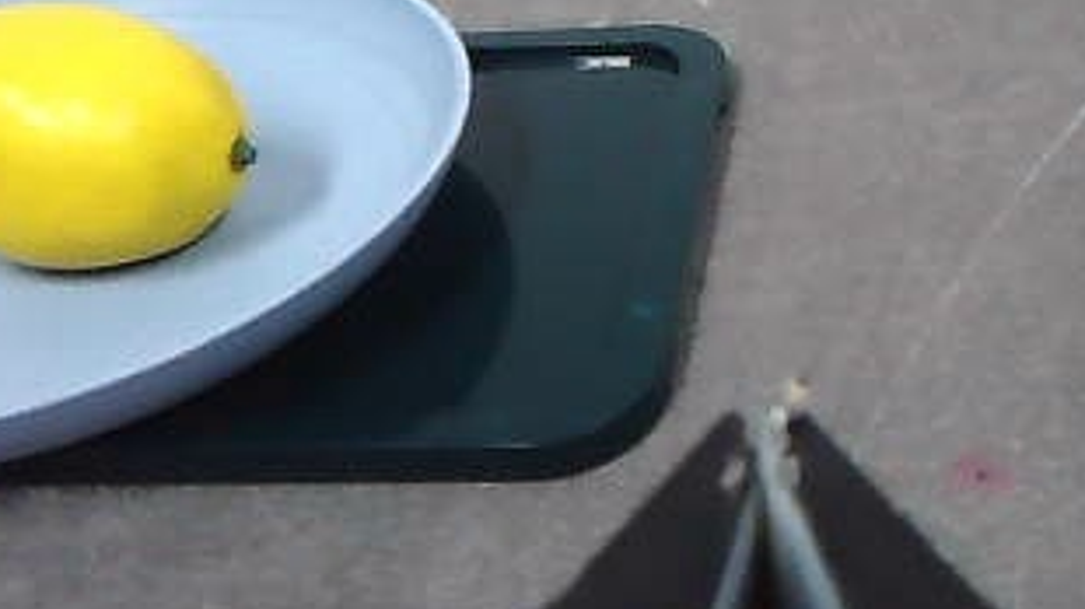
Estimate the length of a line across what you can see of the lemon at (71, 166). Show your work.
Actual size ≈ 5.6 cm
Endpoints: (71, 5), (71, 267)
Size in pixels = 267 - 5 = 262 px
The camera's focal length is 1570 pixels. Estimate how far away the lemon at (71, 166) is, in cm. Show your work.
Depth = focal length * actual size / size in pixels = 1570 * 5.6 / 262 = 33.6 cm
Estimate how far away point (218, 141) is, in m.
0.34
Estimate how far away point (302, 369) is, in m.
0.32
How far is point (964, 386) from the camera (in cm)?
31.1
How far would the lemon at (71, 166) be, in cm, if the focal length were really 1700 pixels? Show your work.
Depth = focal length * actual size / size in pixels = 1700 * 5.6 / 262 = 36.3 cm
